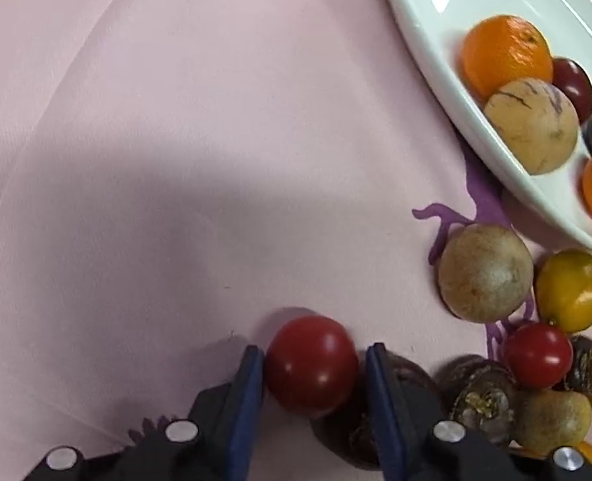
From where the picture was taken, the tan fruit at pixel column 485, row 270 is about 13.5 cm away.
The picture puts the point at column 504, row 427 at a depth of 13.2 cm.
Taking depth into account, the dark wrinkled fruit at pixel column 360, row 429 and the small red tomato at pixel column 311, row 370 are 2.9 cm apart.
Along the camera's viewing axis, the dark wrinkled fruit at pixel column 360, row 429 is 11.8 cm out.
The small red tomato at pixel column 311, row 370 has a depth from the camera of 11.1 cm.
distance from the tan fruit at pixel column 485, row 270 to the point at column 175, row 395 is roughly 11.5 cm
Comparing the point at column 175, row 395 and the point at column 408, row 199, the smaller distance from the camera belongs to the point at column 175, row 395.
